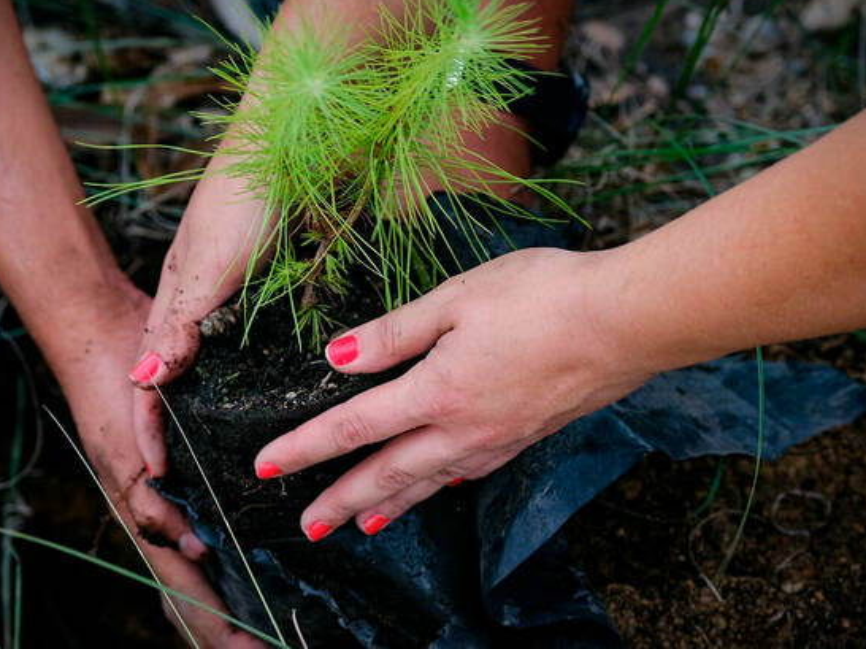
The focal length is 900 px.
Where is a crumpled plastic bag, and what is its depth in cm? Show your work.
Pixel: (524, 510)
Opposite edges: (262, 629), (828, 367)
Size in the image = sqrt((828 - 262)**2 + (629 - 367)**2) = 624 px
Real size ~ 27.0 cm
Depth = focal length * real size / size in the image = 900 * 27.0 / 624 = 38.9 cm
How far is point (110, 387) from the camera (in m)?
0.44
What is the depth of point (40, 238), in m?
0.44
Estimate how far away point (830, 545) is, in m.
0.44
